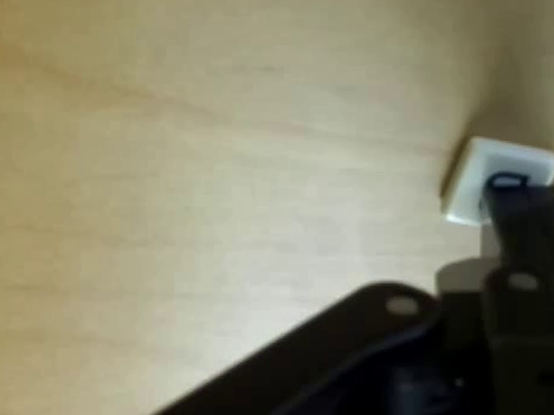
What is the true 3D distance from the letter tile @ x=482, y=166 to the point at x=218, y=287? Around 2.4 inches, point to point.
Let me check the distance from the point at x=449, y=166 to the point at x=440, y=39. Approximately 1.1 inches.
At what distance from the camera does the letter tile @ x=482, y=166 appear? 6.5 inches from the camera.
Measure the straight-line distance from the point at x=368, y=121 to the point at x=327, y=53. 0.7 inches
I'm trying to tell which is farther from the camera, the point at x=440, y=39 or the point at x=218, y=287. The point at x=218, y=287 is farther.
What distance separates the point at x=263, y=155 from the camera? The depth is 6.5 inches.
distance from camera to the point at x=207, y=263? Around 7.2 inches.
Give an estimate of the distance between the point at x=263, y=155 and the point at x=207, y=263. That's roughly 1.2 inches.
